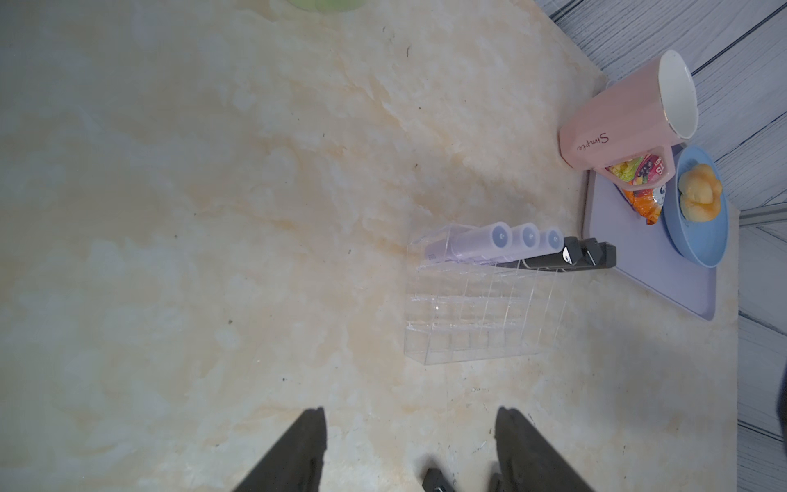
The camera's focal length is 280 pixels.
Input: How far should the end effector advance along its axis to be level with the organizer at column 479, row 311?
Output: 6.4 in along the approach axis.
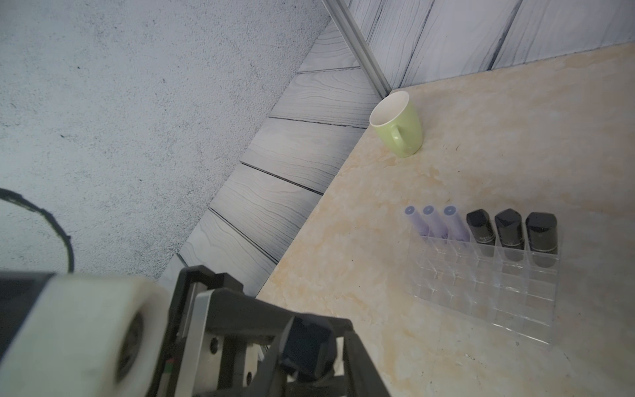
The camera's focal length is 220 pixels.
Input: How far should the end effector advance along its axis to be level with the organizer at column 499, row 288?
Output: 5.5 in along the approach axis.
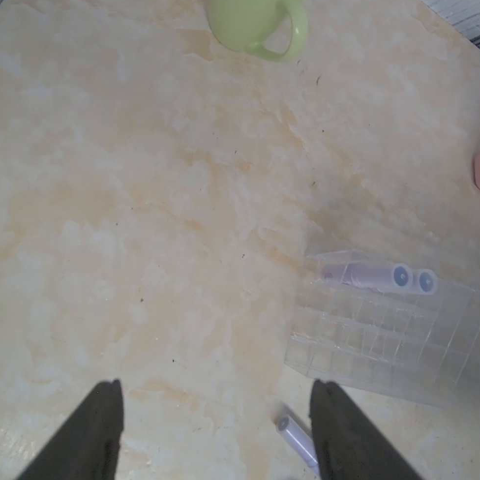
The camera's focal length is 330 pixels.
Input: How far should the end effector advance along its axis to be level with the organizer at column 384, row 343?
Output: 6.6 in along the approach axis.
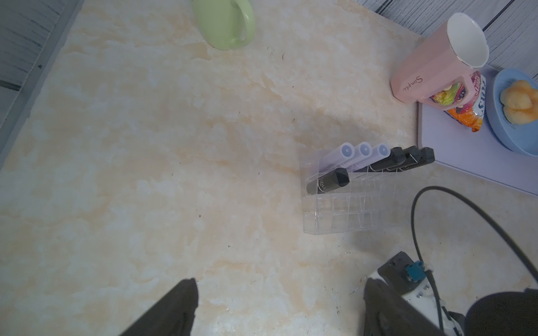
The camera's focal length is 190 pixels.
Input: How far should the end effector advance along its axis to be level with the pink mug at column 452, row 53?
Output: 9.5 in along the approach axis.
